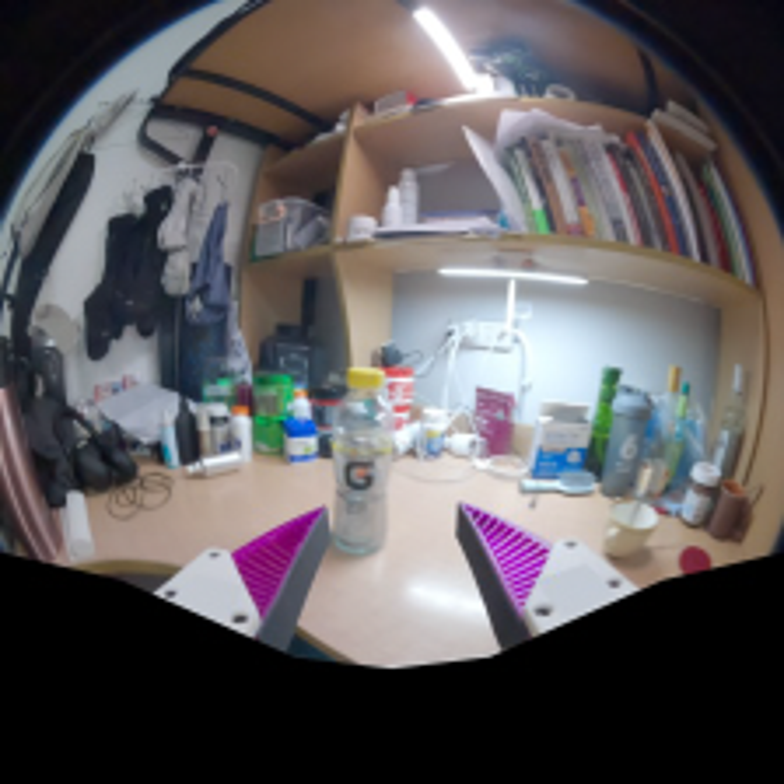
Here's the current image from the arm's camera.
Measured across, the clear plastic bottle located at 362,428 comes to 6.4 cm.
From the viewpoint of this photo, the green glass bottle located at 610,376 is 54.5 cm away.
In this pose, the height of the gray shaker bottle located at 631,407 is 21.0 cm.
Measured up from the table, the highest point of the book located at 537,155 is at 68.7 cm.
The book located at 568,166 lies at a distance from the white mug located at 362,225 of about 45.5 cm.
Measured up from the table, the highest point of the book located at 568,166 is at 66.9 cm.
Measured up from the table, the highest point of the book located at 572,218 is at 67.0 cm.
